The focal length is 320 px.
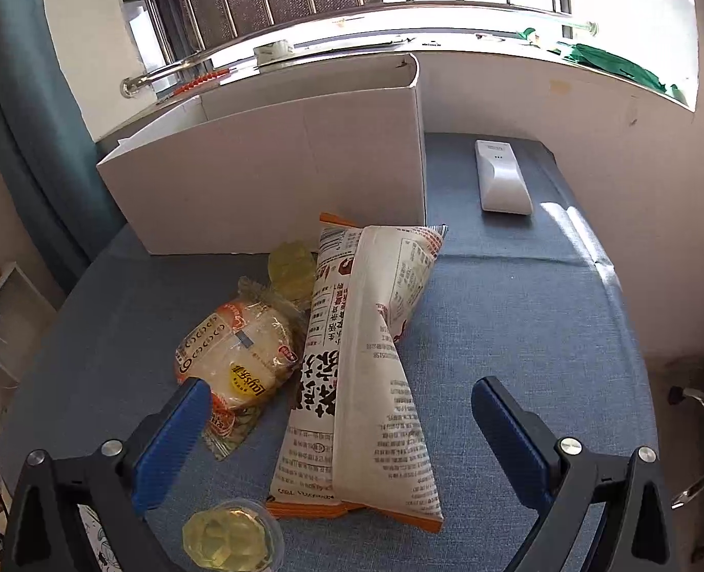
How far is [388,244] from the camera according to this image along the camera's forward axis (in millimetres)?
152

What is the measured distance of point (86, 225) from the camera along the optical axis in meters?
0.511

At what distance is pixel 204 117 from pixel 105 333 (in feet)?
1.026

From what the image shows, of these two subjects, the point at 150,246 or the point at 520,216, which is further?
the point at 150,246

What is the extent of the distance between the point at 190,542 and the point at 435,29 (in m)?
1.071

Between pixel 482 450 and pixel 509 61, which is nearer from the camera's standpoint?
pixel 482 450

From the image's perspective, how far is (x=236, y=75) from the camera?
463mm

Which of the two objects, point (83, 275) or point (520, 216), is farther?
point (83, 275)

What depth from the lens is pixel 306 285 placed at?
8.23 inches

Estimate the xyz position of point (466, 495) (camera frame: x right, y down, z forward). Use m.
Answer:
(0.054, 0.097, 0.116)

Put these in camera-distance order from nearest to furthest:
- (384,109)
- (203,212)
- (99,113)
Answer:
(384,109) < (203,212) < (99,113)

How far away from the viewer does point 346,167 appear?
0.185 meters

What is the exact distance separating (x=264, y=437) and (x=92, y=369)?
18.4cm

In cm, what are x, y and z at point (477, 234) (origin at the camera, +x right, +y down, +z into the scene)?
(9.9, -4.1, 23.3)

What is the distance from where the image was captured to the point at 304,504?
0.387 feet

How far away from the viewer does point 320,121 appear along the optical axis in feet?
0.538

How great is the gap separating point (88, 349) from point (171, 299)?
4.18 inches

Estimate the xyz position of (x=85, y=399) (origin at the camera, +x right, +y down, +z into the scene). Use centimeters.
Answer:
(-21.8, 9.3, 17.7)

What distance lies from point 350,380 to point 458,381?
0.071 meters

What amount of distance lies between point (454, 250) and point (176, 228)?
0.240 metres

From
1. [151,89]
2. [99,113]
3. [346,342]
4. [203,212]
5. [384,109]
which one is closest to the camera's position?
[346,342]

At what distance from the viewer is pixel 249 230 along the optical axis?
24.1 cm

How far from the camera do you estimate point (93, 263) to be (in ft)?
1.051
